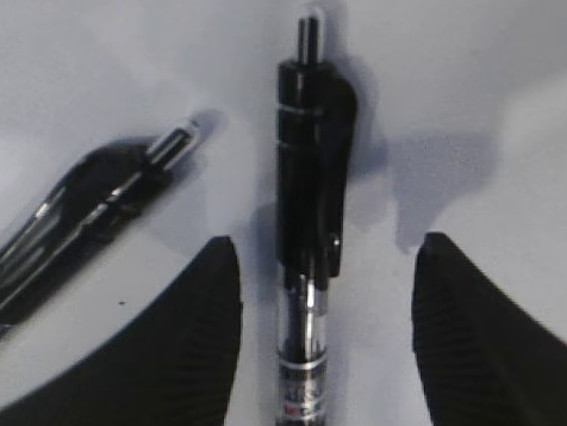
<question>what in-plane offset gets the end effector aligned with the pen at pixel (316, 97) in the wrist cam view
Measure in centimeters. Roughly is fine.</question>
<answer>0 cm to the left, 3 cm up</answer>
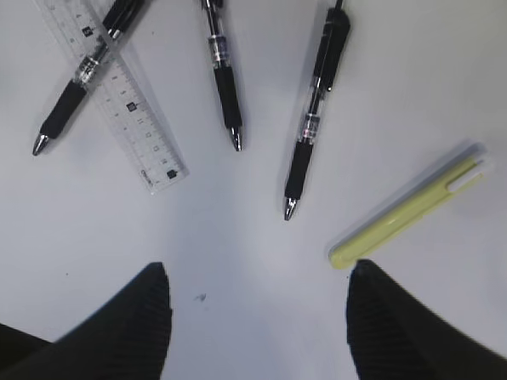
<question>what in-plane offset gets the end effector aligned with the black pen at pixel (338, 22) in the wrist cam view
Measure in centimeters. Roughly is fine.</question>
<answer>5 cm to the right, 6 cm up</answer>
